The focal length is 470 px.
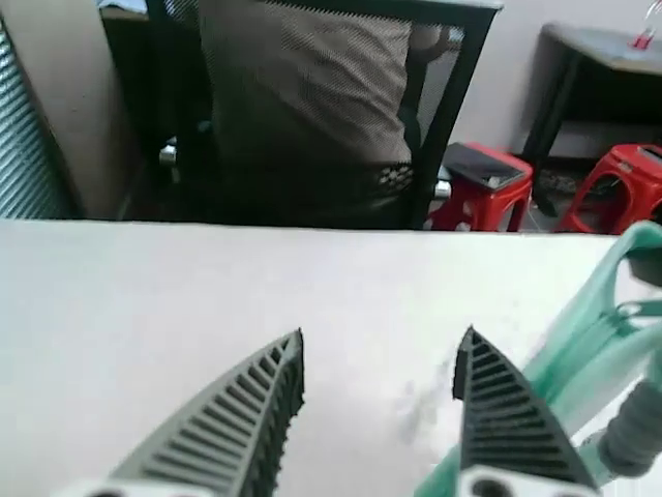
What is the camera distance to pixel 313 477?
0.301 m

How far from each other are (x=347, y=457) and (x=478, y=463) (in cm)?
25.5

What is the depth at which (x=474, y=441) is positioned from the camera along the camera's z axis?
84mm

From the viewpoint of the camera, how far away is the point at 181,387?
1.112ft

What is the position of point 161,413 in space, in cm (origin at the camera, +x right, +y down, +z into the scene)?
(-10.9, 11.6, 32.3)

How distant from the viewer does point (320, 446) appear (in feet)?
1.036

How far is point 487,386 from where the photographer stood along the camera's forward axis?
3.89 inches

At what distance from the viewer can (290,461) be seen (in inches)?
12.12

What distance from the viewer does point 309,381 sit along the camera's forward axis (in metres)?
0.350

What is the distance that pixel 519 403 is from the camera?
93mm

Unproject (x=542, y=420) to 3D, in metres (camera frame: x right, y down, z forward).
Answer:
(0.041, 0.033, 0.088)

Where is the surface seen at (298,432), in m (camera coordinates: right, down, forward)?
(-0.016, 0.129, 0.323)

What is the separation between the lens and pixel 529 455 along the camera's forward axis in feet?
0.264
